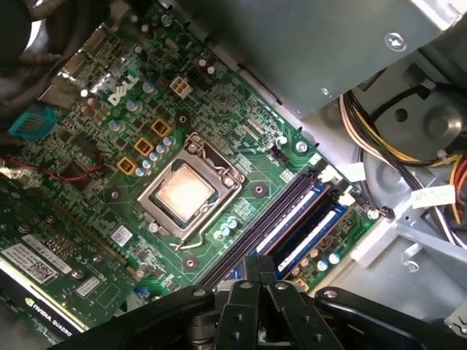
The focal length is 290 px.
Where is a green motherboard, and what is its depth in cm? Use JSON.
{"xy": [195, 156], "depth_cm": 20.6}
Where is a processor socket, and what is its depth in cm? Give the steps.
Pixel: (192, 191)
Opposite edges: (160, 228), (221, 155)
Size in the image = √((221 − 160)² + (228 − 155)²) = 95 px
Physical size ≈ 6.9 cm
Depth = focal length × physical size ÷ size in the image = 290 × 6.9 ÷ 95 = 21.1 cm
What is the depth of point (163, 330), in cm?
9.3
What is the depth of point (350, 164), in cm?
21.6
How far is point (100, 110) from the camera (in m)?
0.208
